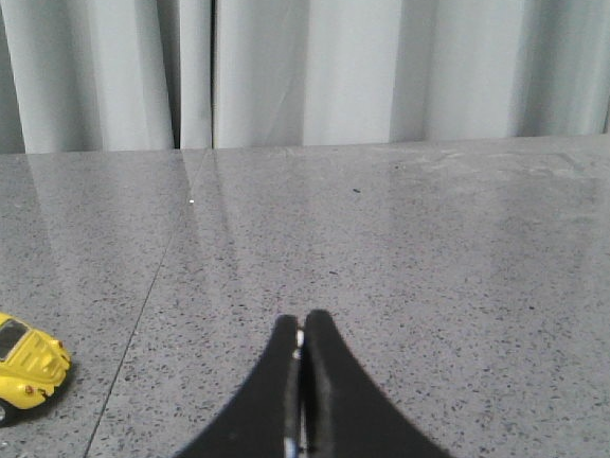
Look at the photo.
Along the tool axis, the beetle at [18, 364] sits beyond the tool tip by 0.099 meters.
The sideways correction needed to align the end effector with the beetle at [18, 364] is 0.131 meters to the left.
